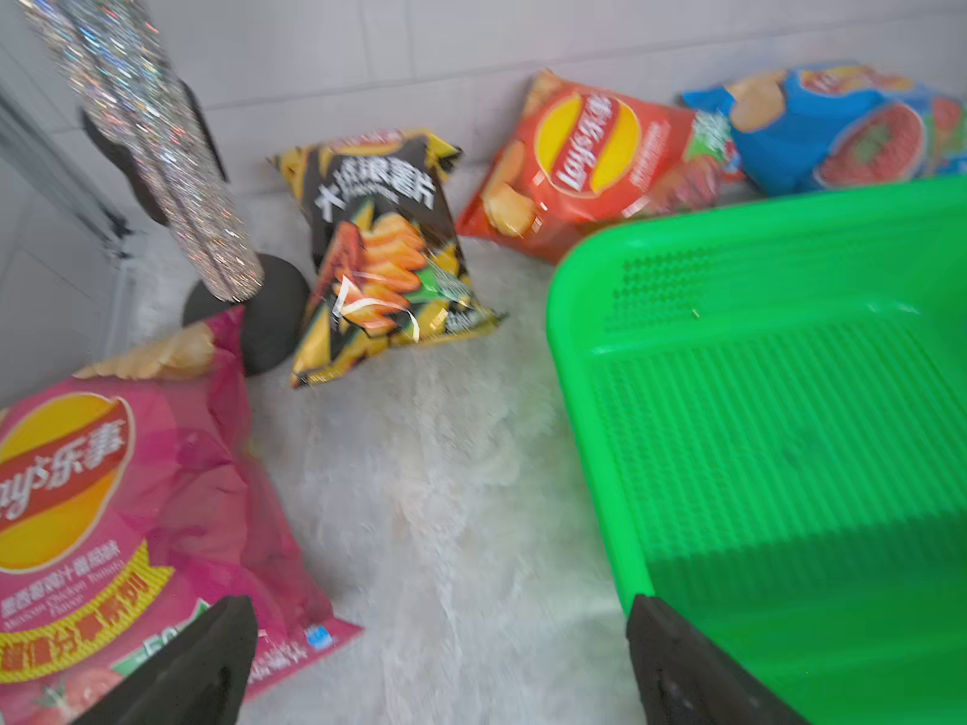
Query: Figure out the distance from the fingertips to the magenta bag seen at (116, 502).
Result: Something like 21 centimeters.
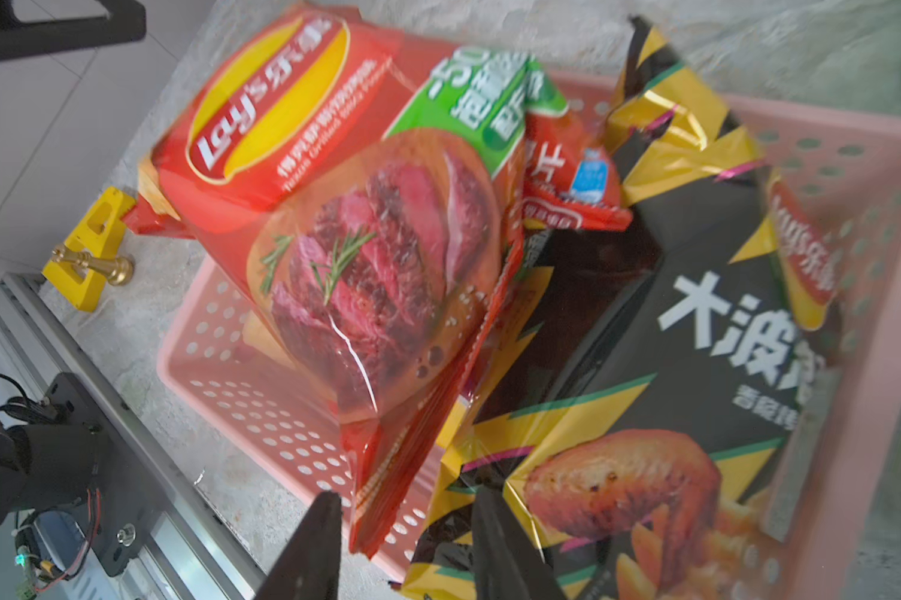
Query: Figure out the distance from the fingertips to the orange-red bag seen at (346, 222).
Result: Something like 7 centimeters.
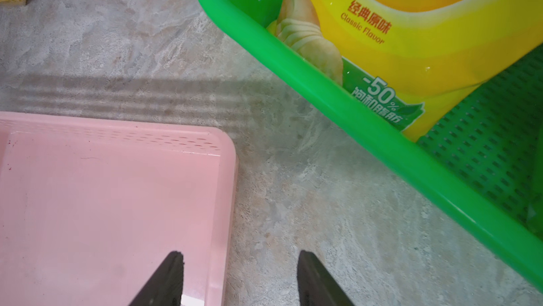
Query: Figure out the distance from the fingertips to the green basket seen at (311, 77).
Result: Something like 9 centimeters.
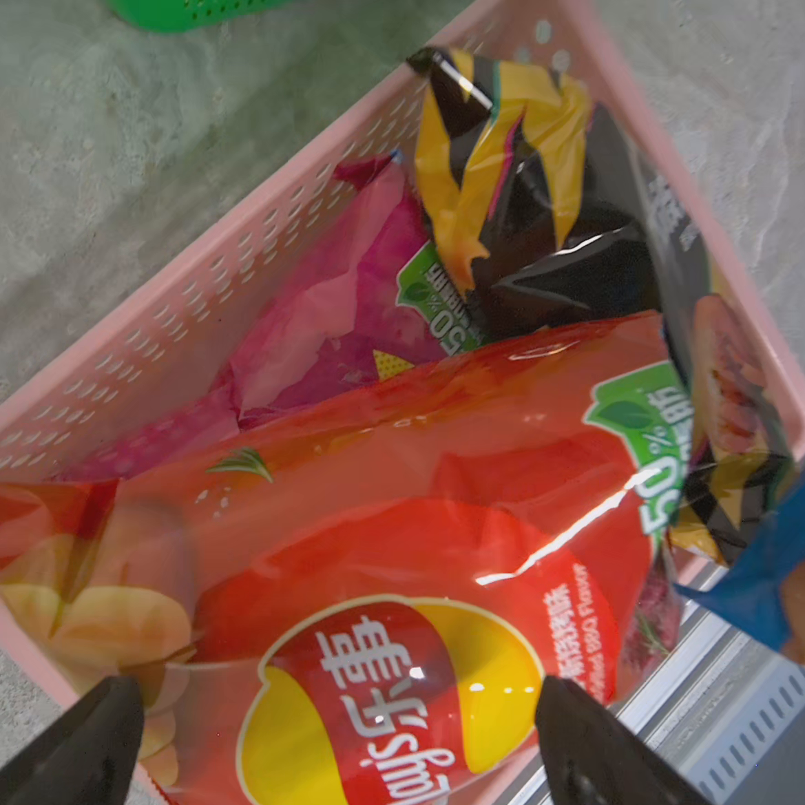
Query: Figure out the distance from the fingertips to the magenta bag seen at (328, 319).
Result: Something like 12 centimeters.
